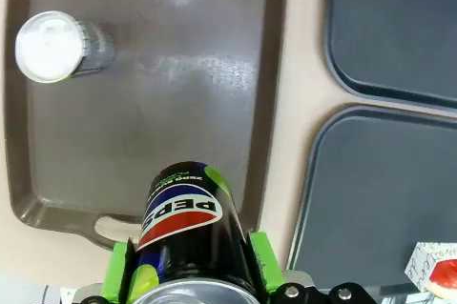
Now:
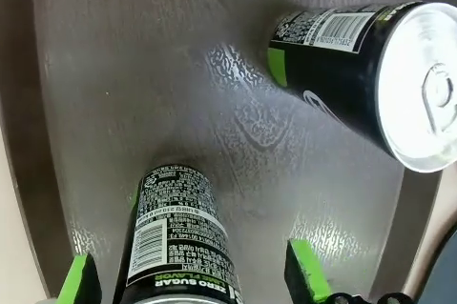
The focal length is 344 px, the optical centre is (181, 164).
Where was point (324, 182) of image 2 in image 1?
[191, 50]
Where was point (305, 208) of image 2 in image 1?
[178, 68]
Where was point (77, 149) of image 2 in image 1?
hidden
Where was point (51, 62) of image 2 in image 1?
out of view
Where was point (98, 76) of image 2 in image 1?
out of view
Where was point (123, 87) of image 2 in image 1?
out of view
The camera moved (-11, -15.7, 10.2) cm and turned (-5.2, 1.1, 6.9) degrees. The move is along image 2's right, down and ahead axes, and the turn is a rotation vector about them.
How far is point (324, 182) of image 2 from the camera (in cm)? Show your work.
Same point in image 1: (191, 50)
Lens distortion: too large to triangulate
Estimated depth ≈ 22.2 cm
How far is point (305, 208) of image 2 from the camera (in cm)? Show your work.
Same point in image 1: (178, 68)
Lens distortion: too large to triangulate
Estimated depth ≈ 22.9 cm
